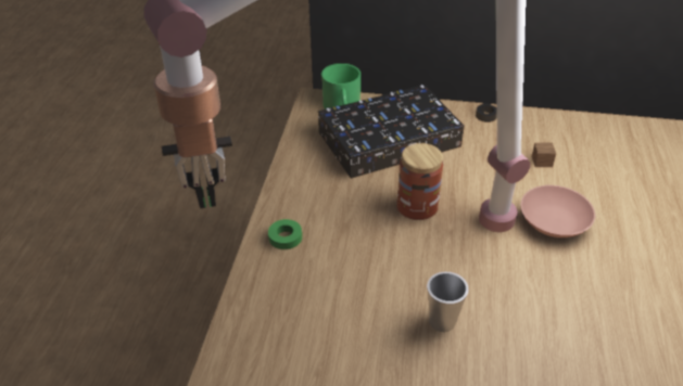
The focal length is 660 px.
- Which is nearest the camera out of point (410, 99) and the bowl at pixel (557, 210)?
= bowl at pixel (557, 210)
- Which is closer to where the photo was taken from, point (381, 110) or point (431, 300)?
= point (431, 300)
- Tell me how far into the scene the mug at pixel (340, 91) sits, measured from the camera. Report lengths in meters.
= 1.51
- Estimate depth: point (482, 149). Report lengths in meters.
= 1.45
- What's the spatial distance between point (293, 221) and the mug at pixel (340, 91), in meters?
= 0.39
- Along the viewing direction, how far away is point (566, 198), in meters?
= 1.30
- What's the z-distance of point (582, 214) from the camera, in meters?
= 1.27
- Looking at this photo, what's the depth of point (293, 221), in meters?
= 1.26
